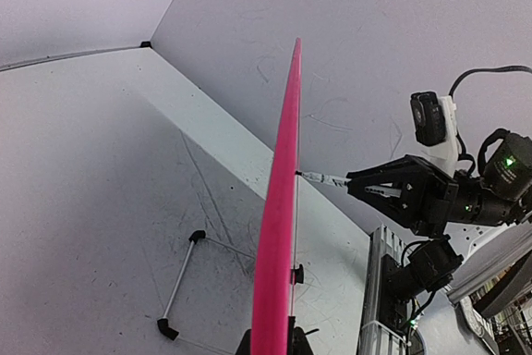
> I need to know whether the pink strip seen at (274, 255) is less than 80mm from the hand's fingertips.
Yes
